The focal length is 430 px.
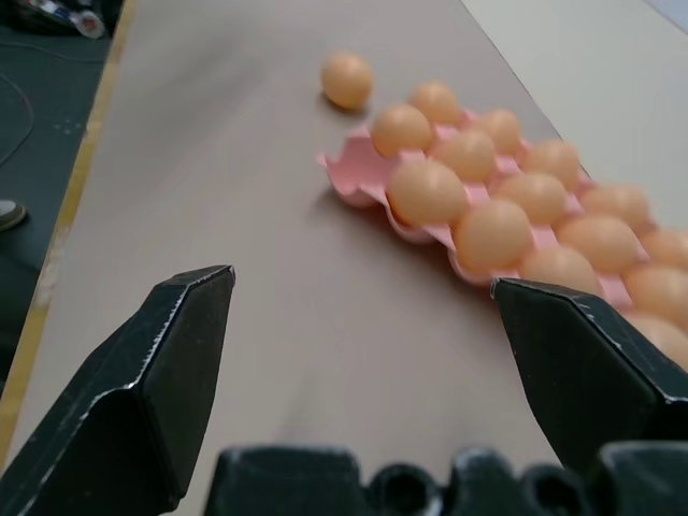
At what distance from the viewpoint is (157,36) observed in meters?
0.38

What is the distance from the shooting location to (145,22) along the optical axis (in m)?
0.39

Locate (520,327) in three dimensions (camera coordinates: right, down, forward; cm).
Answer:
(3.9, 1.5, 9.0)

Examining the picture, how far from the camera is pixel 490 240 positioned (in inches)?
8.90

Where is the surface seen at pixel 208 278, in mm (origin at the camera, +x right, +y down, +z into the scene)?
(-25, 5, 83)

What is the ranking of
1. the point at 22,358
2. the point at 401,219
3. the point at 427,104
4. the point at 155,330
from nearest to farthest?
1. the point at 155,330
2. the point at 22,358
3. the point at 401,219
4. the point at 427,104

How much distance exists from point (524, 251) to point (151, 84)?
0.972ft

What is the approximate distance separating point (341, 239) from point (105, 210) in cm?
13.9

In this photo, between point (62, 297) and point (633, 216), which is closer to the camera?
point (62, 297)

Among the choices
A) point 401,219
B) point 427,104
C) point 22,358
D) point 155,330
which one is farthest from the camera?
point 427,104

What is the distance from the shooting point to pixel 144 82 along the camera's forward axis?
1.081 ft

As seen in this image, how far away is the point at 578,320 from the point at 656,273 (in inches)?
8.43

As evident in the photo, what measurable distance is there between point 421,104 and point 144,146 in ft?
0.64

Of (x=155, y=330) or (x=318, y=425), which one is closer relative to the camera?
(x=155, y=330)

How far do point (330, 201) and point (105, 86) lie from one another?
19.7cm

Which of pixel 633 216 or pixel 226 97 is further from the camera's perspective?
pixel 226 97

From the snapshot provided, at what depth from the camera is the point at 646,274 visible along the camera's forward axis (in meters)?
0.23

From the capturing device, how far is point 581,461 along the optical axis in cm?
7.0

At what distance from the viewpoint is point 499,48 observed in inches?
19.05

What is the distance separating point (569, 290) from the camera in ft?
0.26

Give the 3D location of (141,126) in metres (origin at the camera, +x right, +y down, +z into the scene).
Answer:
(-0.138, -0.091, 0.296)

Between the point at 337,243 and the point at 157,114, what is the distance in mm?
169

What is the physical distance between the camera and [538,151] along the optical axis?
0.29 m
